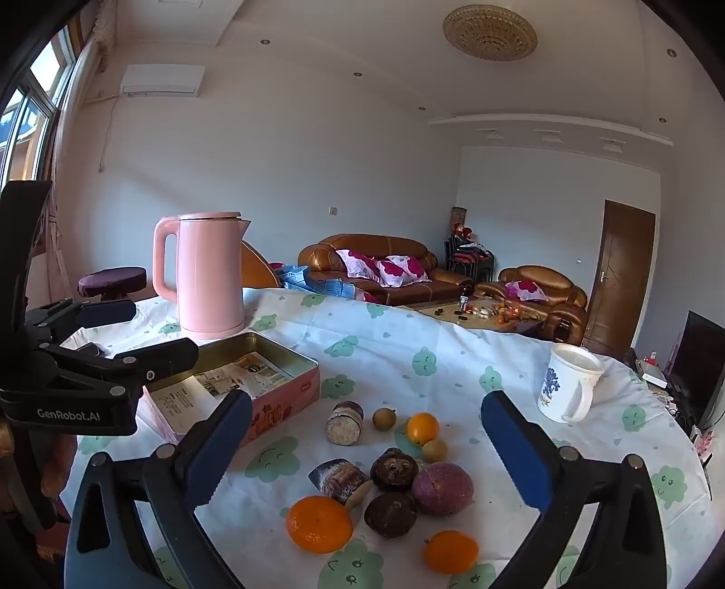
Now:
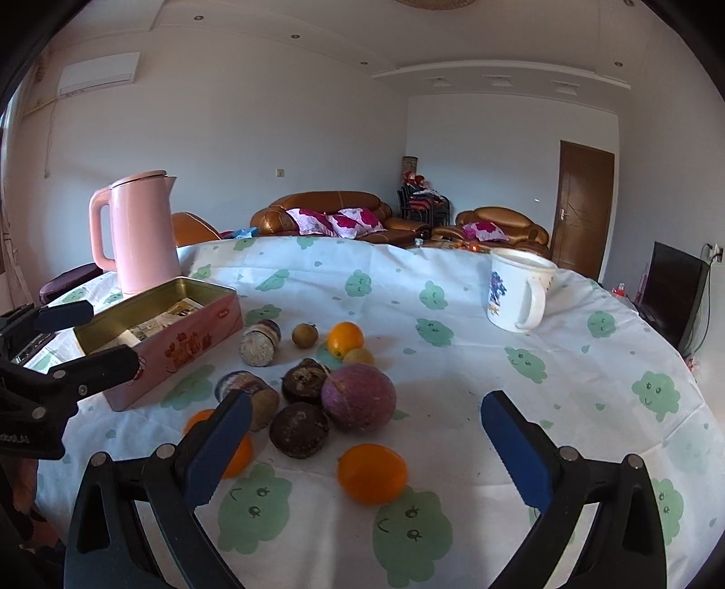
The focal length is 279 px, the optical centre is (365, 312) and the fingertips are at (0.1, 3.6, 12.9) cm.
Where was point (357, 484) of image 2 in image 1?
[440, 561]
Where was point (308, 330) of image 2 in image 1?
[389, 416]
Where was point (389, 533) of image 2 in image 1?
out of view
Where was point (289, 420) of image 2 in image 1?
[387, 508]
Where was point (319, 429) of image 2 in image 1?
[411, 516]
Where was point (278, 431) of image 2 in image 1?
[376, 517]
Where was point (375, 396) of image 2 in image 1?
[461, 493]
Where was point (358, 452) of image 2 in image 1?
[443, 537]
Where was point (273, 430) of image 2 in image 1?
[370, 514]
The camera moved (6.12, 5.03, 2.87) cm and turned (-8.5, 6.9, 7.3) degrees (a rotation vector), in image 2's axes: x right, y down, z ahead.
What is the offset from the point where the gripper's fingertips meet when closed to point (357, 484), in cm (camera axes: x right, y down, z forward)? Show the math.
Same point in image 1: (440, 561)
Lens distortion: too large to triangulate
Depth by eye ≈ 13.0 cm
Right of the camera ≈ -0.4 cm
Down from the camera ≈ 9.3 cm
Offset = (right, down, depth) - fingertips = (-0.4, 9.3, 13.0) - (0.1, 3.6, 12.9) = (-0.5, 5.7, 0.1) cm
Would closing now pinch that exact spot? no
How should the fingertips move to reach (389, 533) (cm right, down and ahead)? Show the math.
Same point in image 1: out of view, so can't triangulate
Depth by eye ≈ 11.8 cm
Right of the camera ≈ 1.3 cm
Down from the camera ≈ 12.3 cm
Offset = (right, down, depth) - fingertips = (1.3, 12.3, 11.8) - (0.1, 3.6, 12.9) = (1.2, 8.7, -1.1) cm
Would closing now pinch that exact spot? no
